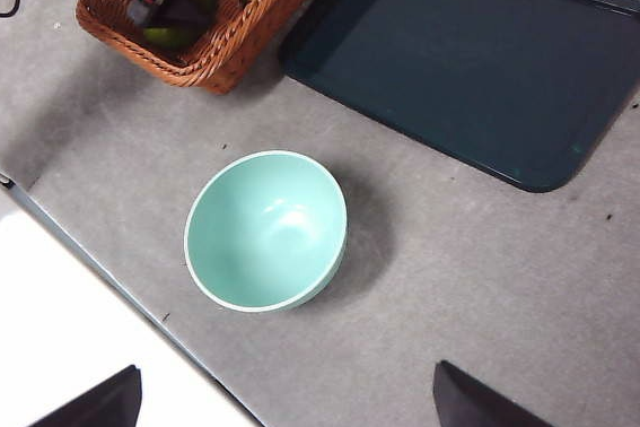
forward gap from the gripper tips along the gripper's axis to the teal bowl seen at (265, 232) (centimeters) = 27.9
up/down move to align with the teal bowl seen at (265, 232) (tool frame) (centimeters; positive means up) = -5.5
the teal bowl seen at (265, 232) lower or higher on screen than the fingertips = higher
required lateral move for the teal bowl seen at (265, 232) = left
